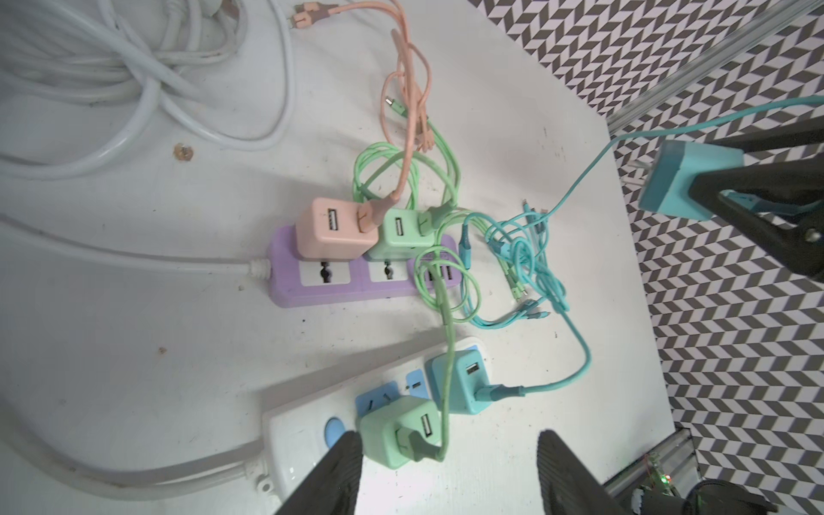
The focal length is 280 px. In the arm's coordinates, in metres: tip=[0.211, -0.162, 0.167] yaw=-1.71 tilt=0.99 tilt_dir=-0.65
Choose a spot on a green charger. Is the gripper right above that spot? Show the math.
Green charger: pixel (405, 231)
Where the gripper would land: (328, 422)
Gap right in the image: about 0.025 m
Gap up in the image: about 0.118 m
Image right, in the arm's axes = (cos(yaw), sin(yaw)) = (cos(-1.71), sin(-1.71)) = (-0.139, -0.990)
Image up, in the arm's axes = (-sin(yaw), cos(yaw)) = (0.990, -0.139)
Move = gap right * image right + gap up * image up = 0.025 * (-0.139, -0.990) + 0.118 * (0.990, -0.139) = (0.113, -0.041) m
Goal = tip + move = (0.211, -0.162) + (0.113, -0.041) = (0.324, -0.203) m
Length of the move = sqrt(0.113^2 + (-0.041)^2) = 0.120 m
Lined up (within 0.02 m)? 0.120 >= 0.02, so no
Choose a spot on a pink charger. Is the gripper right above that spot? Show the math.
Pink charger: pixel (330, 231)
Where the gripper would land: (328, 422)
Gap right in the image: about -0.026 m
Gap up in the image: about 0.100 m
Image right, in the arm's axes = (cos(yaw), sin(yaw)) = (cos(-1.71), sin(-1.71)) = (-0.139, -0.990)
Image up, in the arm's axes = (-sin(yaw), cos(yaw)) = (0.990, -0.139)
Move = gap right * image right + gap up * image up = -0.026 * (-0.139, -0.990) + 0.100 * (0.990, -0.139) = (0.103, 0.012) m
Goal = tip + move = (0.211, -0.162) + (0.103, 0.012) = (0.314, -0.150) m
Length of the move = sqrt(0.103^2 + 0.012^2) = 0.104 m
Lined up (within 0.02 m)? 0.104 >= 0.02, so no
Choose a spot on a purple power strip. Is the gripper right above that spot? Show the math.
Purple power strip: pixel (285, 285)
Where the gripper would land: (328, 422)
Gap right in the image: about -0.038 m
Gap up in the image: about 0.079 m
Image right, in the arm's axes = (cos(yaw), sin(yaw)) = (cos(-1.71), sin(-1.71)) = (-0.139, -0.990)
Image up, in the arm's axes = (-sin(yaw), cos(yaw)) = (0.990, -0.139)
Move = gap right * image right + gap up * image up = -0.038 * (-0.139, -0.990) + 0.079 * (0.990, -0.139) = (0.083, 0.027) m
Goal = tip + move = (0.211, -0.162) + (0.083, 0.027) = (0.294, -0.135) m
Length of the move = sqrt(0.083^2 + 0.027^2) = 0.087 m
Lined up (within 0.02 m)? 0.087 >= 0.02, so no
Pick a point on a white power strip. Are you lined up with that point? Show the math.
White power strip: pixel (294, 428)
Where the gripper would land: (328, 422)
Gap right in the image: about -0.020 m
Gap up in the image: about -0.003 m
Image right, in the arm's axes = (cos(yaw), sin(yaw)) = (cos(-1.71), sin(-1.71)) = (-0.139, -0.990)
Image up, in the arm's axes = (-sin(yaw), cos(yaw)) = (0.990, -0.139)
Move = gap right * image right + gap up * image up = -0.020 * (-0.139, -0.990) + (-0.003) * (0.990, -0.139) = (0.000, 0.020) m
Goal = tip + move = (0.211, -0.162) + (0.000, 0.020) = (0.211, -0.142) m
Length of the move = sqrt(0.000^2 + 0.020^2) = 0.02000 m
Lined up (within 0.02 m)? 0.02000 >= 0.02, so no
